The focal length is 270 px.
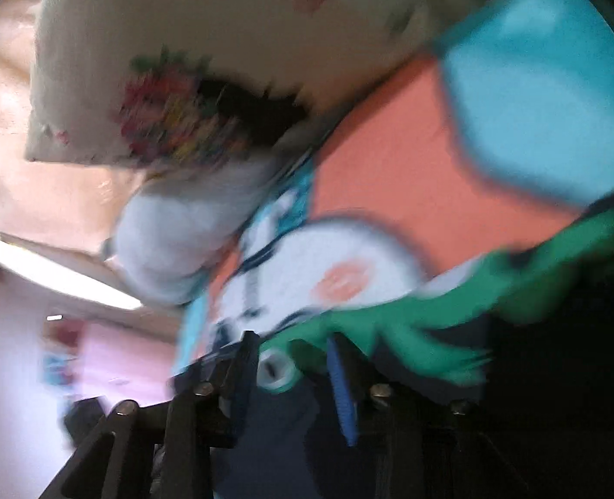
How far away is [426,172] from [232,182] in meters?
0.220

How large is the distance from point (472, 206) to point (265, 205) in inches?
9.23

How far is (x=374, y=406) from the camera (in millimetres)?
71

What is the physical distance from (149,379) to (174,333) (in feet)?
1.389

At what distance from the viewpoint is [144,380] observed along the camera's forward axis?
134.7cm

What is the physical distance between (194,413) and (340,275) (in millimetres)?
102

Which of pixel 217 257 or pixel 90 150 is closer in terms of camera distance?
pixel 90 150

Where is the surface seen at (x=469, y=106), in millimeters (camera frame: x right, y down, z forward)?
(82, -73, 101)

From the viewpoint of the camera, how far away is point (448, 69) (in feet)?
0.383

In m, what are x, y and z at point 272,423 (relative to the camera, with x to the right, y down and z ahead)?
(-0.020, 0.102, 0.132)

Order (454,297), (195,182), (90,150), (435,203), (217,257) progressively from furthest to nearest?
1. (217,257)
2. (195,182)
3. (90,150)
4. (435,203)
5. (454,297)

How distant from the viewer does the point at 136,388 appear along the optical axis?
1.293 metres

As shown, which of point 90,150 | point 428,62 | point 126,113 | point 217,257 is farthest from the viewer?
point 217,257

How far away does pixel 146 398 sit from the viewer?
1.298m

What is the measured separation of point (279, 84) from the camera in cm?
16.5

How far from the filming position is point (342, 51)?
0.151 m

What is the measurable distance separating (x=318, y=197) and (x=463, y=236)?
4.74 inches

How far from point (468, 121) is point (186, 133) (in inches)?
8.03

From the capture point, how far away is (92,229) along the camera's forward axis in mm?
379

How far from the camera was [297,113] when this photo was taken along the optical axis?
19.9 cm

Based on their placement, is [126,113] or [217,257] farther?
[217,257]

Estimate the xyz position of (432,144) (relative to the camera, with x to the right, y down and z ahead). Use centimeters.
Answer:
(6.4, -5.4, 11.7)

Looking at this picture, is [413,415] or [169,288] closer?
[413,415]
